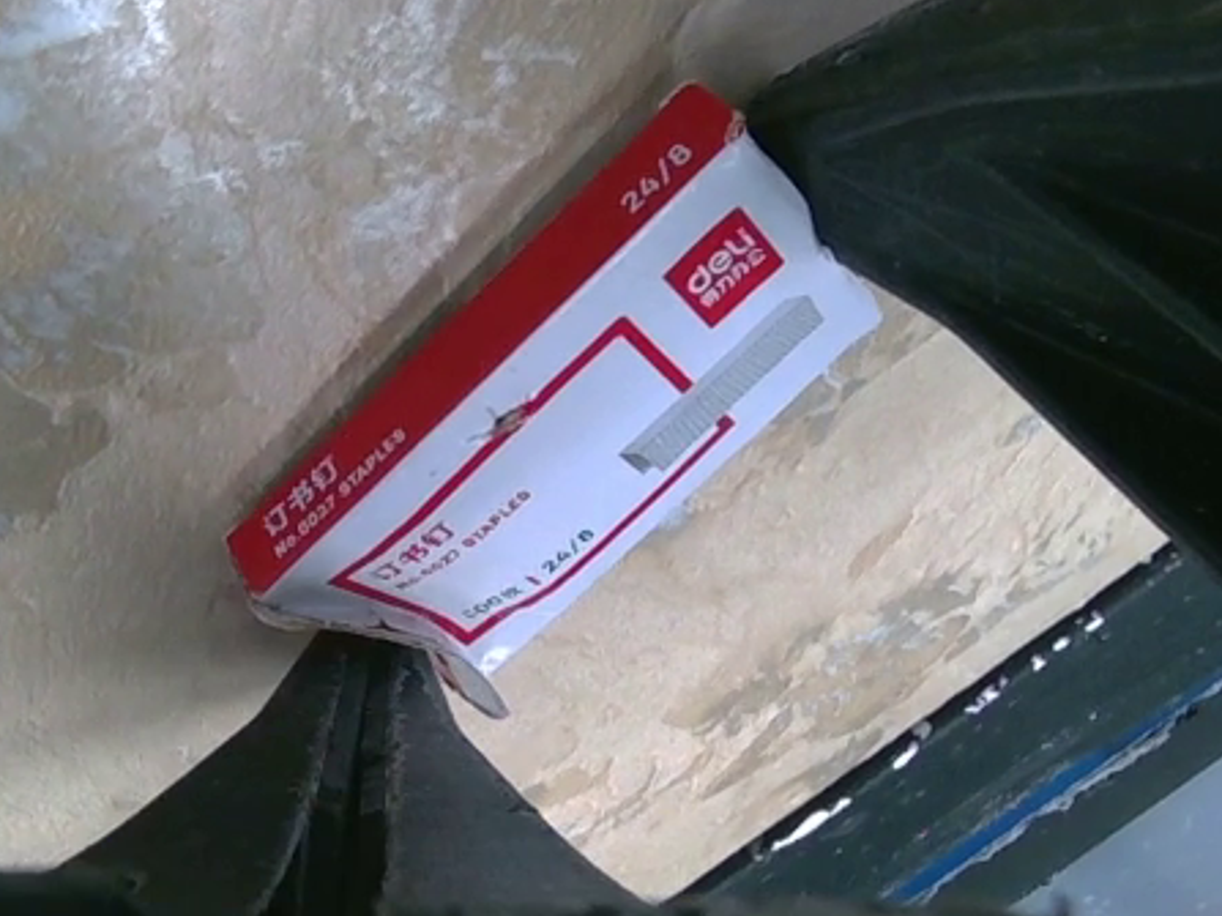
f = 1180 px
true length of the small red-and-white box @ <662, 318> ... 0.066 m
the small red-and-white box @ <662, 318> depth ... 0.120 m
